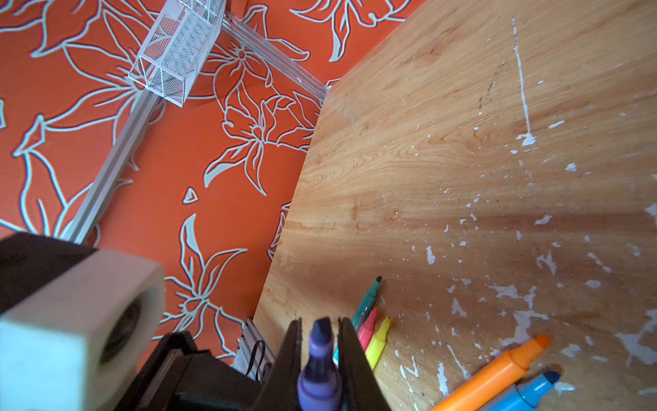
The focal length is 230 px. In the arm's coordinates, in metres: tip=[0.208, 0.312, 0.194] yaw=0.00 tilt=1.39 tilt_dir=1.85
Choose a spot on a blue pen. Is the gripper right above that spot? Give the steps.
Blue pen: at (521, 397)
Where the gripper would land: (318, 330)
Offset right in the image ~ -0.005 m (measured in the arm's xy plane; from this camera angle, the point appears right of the landing spot)
Offset up in the image ~ -0.012 m
Image right, in the arm's axes = (cos(yaw), sin(yaw)) = (cos(0.00), sin(0.00)) = (1.000, 0.000)
Image up, in the arm's axes = (-sin(yaw), cos(yaw)) = (0.000, 1.000)
Move = offset right * image right + offset up * image up = -0.005 * (1.000, 0.000) + (-0.012) * (0.000, 1.000) = (-0.005, -0.012) m
Goal = tip + move = (0.208, 0.312) + (-0.005, -0.012) = (0.203, 0.300) m
Distance to move = sqrt((-0.005)**2 + (-0.012)**2) = 0.013 m
Lined up (within 0.02 m)? 0.013 < 0.02, so yes
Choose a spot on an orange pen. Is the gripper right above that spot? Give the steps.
Orange pen: at (507, 369)
Where the gripper would land: (318, 330)
Offset right in the image ~ -0.005 m (measured in the arm's xy plane; from this camera angle, the point appears right of the landing spot)
Offset up in the image ~ 0.002 m
Image right, in the arm's axes = (cos(yaw), sin(yaw)) = (cos(0.00), sin(0.00)) = (1.000, 0.000)
Image up, in the arm's axes = (-sin(yaw), cos(yaw)) = (0.000, 1.000)
Move = offset right * image right + offset up * image up = -0.005 * (1.000, 0.000) + 0.002 * (0.000, 1.000) = (-0.005, 0.002) m
Goal = tip + move = (0.208, 0.312) + (-0.005, 0.002) = (0.203, 0.314) m
Distance to move = sqrt((-0.005)**2 + 0.002**2) = 0.005 m
Lined up (within 0.02 m)? 0.005 < 0.02, so yes
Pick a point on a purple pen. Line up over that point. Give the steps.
Purple pen: at (318, 384)
Where the gripper would land: (318, 330)
Offset right in the image ~ 0.022 m
Offset up in the image ~ -0.020 m
Image right, in the arm's axes = (cos(yaw), sin(yaw)) = (cos(0.00), sin(0.00)) = (1.000, 0.000)
Image up, in the arm's axes = (-sin(yaw), cos(yaw)) = (0.000, 1.000)
Move = offset right * image right + offset up * image up = 0.022 * (1.000, 0.000) + (-0.020) * (0.000, 1.000) = (0.022, -0.020) m
Goal = tip + move = (0.208, 0.312) + (0.022, -0.020) = (0.230, 0.292) m
Distance to move = sqrt(0.022**2 + (-0.020)**2) = 0.030 m
Already lined up (within 0.02 m)? 0.030 >= 0.02, so no
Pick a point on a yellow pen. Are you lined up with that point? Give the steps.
Yellow pen: at (375, 348)
Where the gripper would land: (318, 330)
Offset right in the image ~ -0.129 m (measured in the arm's xy plane; from this camera angle, the point appears right of the landing spot)
Offset up in the image ~ 0.038 m (measured in the arm's xy plane; from this camera angle, the point appears below the landing spot)
Image right, in the arm's axes = (cos(yaw), sin(yaw)) = (cos(0.00), sin(0.00)) = (1.000, 0.000)
Image up, in the arm's axes = (-sin(yaw), cos(yaw)) = (0.000, 1.000)
Move = offset right * image right + offset up * image up = -0.129 * (1.000, 0.000) + 0.038 * (0.000, 1.000) = (-0.129, 0.038) m
Goal = tip + move = (0.208, 0.312) + (-0.129, 0.038) = (0.079, 0.350) m
Distance to move = sqrt((-0.129)**2 + 0.038**2) = 0.134 m
Lined up (within 0.02 m)? 0.134 >= 0.02, so no
